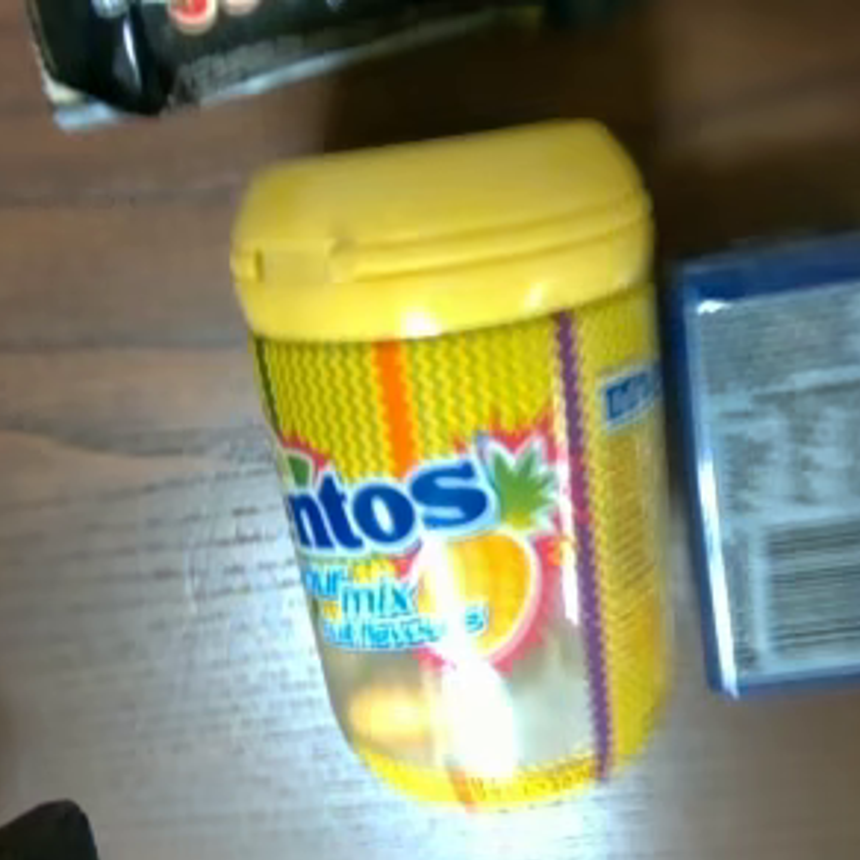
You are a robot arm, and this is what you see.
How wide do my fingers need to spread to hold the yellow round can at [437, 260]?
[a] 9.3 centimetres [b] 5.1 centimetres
[b]
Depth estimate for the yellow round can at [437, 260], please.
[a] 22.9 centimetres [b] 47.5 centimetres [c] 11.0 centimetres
[c]
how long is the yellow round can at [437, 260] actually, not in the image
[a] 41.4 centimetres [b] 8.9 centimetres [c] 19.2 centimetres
[b]
